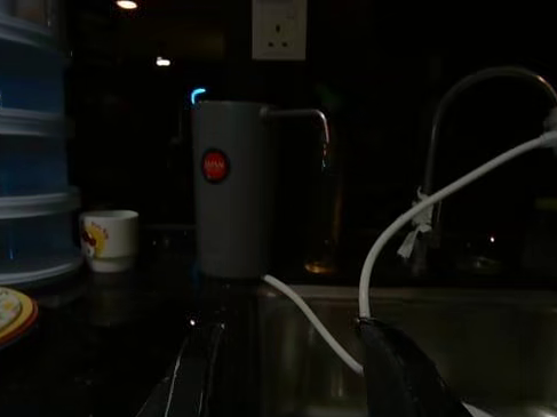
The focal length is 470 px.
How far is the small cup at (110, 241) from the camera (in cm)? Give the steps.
Physical span ~ 7.7 cm
Edge pixels: (81, 241), (136, 241)
Span in the image = 136 - 81 = 55 px
Distance = focal length * physical span / span in the image = 470 * 7.7 / 55 = 65.8 cm
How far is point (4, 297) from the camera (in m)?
0.482
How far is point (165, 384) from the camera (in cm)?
8.3
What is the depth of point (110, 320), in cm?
49.1
